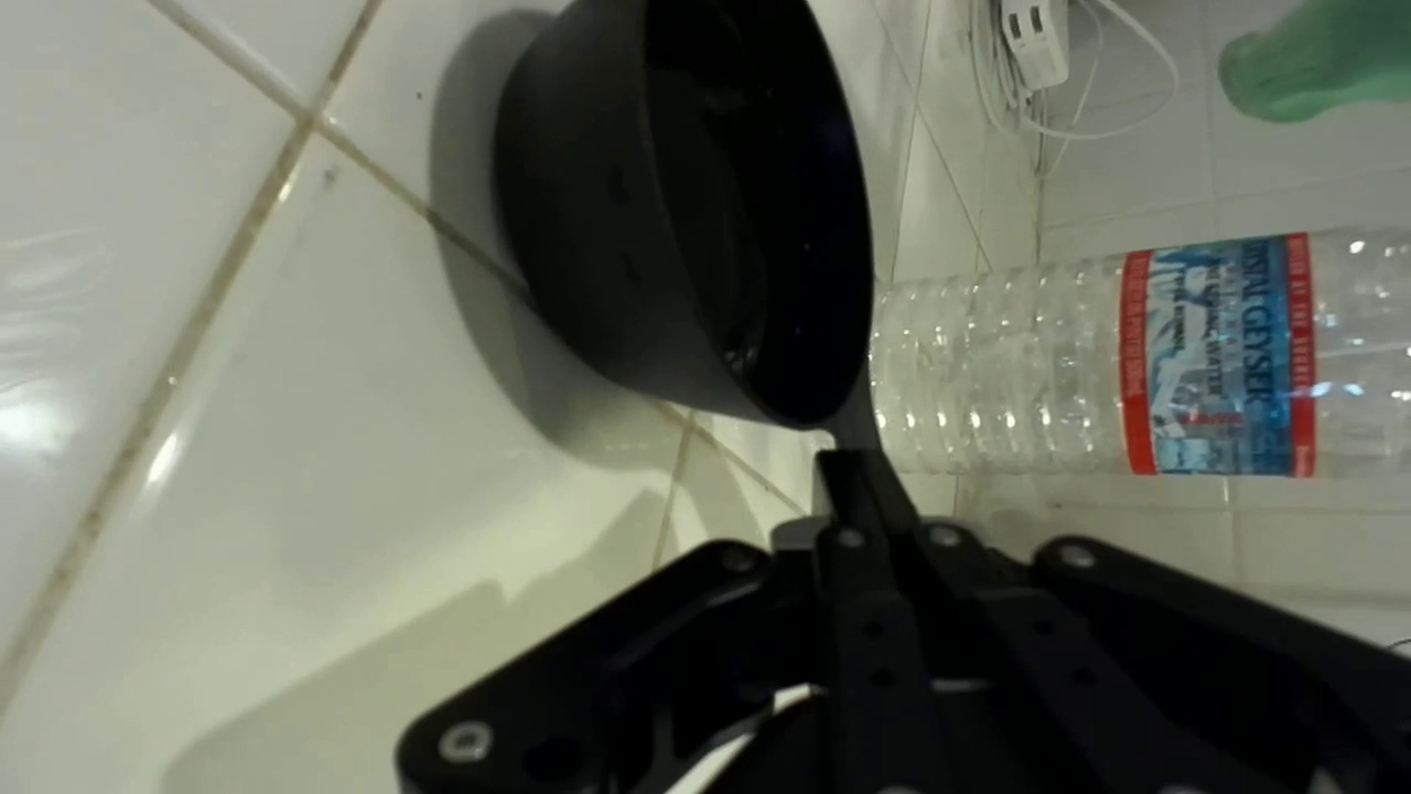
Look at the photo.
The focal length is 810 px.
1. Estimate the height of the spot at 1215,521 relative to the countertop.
109 mm
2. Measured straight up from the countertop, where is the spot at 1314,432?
138 mm
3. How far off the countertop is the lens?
122 mm
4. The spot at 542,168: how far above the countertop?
20 mm
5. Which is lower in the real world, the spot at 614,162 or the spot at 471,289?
The spot at 471,289
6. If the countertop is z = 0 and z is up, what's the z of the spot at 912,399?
37 mm
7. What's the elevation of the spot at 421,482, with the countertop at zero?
0 mm
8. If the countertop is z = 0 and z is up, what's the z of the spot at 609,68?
38 mm
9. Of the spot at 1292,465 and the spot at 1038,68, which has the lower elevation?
The spot at 1038,68
